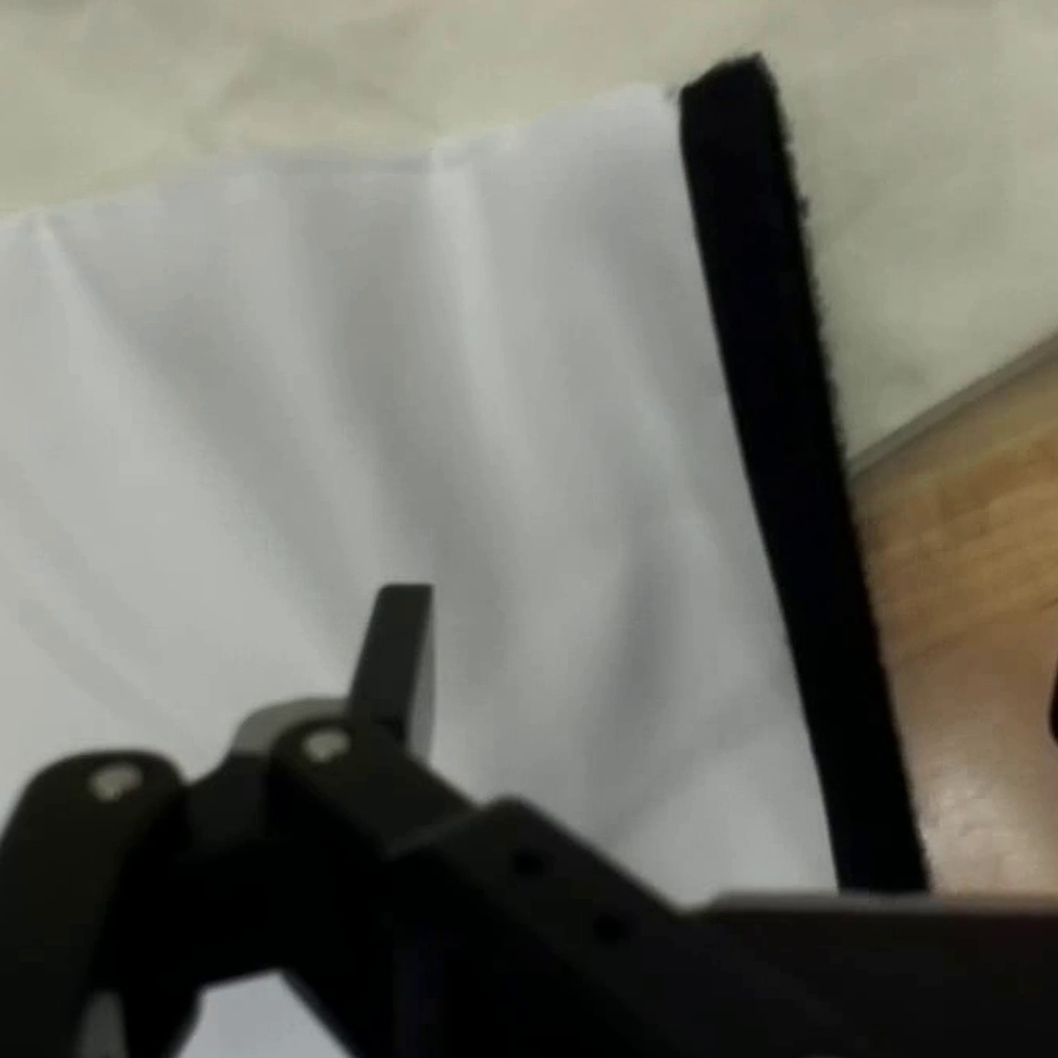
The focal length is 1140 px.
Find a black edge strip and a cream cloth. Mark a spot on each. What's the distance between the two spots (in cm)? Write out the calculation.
Black edge strip: pixel (795, 464), depth ≈ 17.9 cm
Cream cloth: pixel (1027, 153), depth ≈ 17.3 cm
Offset in the image plane ≈ 5.7 cm
Depth offset = 17.9 − 17.3 = 0.6 cm
Distance = √(offset in the image plane² + depth offset²) = √(5.7² + 0.6²) = 5.7 cm
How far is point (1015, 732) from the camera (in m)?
0.19
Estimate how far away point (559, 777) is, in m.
0.21
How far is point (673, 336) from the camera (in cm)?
18.7
